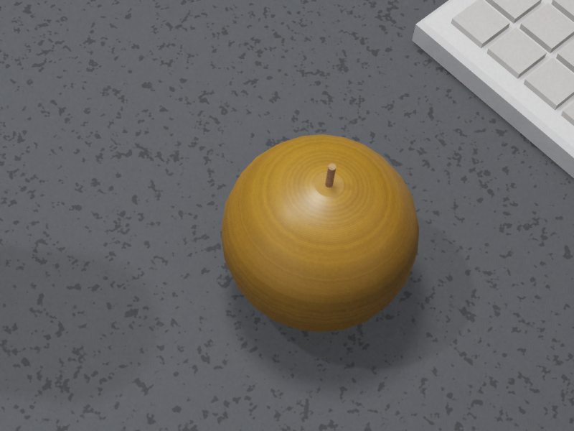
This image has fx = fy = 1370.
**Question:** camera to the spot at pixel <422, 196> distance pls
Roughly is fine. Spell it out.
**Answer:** fifty-one centimetres

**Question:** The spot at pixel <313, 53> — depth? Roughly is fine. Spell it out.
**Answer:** fifty-four centimetres

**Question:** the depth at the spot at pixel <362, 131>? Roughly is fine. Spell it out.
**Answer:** fifty-two centimetres

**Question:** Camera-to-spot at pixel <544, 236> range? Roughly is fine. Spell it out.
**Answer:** fifty centimetres

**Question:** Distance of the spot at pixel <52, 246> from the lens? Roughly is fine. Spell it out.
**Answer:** forty-eight centimetres

